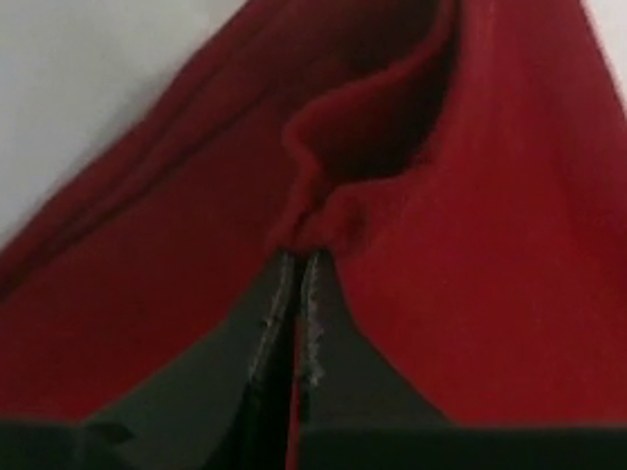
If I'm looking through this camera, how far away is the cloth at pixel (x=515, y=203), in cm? about 22.8 cm
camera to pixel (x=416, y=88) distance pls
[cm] about 20.4 cm
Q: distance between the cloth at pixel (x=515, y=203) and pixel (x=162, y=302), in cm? about 9.3 cm
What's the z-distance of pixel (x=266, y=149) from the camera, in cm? about 19.8 cm
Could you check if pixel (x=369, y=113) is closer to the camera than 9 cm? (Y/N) N
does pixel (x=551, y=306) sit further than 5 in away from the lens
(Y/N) Y
